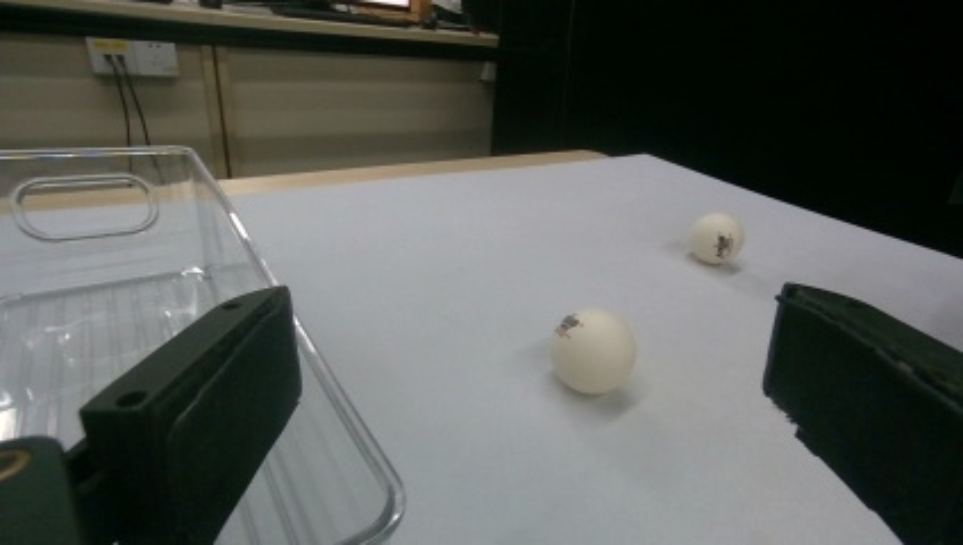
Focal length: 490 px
Does the white ping-pong ball at (x=593, y=339) measure wider than 0.02 metres across? Answer: yes
How far back from the lens is the white ping-pong ball at (x=593, y=339), in metres? Answer: That's 0.218 metres.
